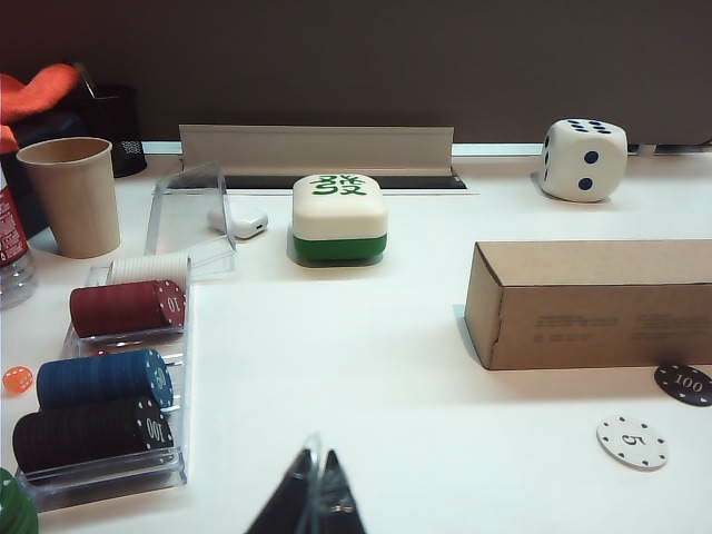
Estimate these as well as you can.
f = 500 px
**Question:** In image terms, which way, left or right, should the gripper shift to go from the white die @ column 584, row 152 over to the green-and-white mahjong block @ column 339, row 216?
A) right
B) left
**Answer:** B

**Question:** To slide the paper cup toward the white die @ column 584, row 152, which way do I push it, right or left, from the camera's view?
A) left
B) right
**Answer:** B

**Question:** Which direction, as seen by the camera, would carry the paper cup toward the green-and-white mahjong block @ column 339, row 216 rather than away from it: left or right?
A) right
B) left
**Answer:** A

